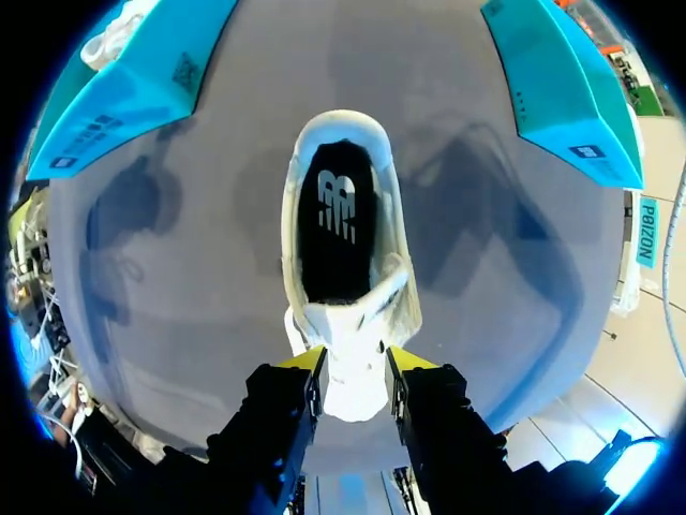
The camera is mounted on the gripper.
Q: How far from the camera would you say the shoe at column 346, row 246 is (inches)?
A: 7.1 in.
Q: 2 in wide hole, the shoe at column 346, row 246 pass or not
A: No.
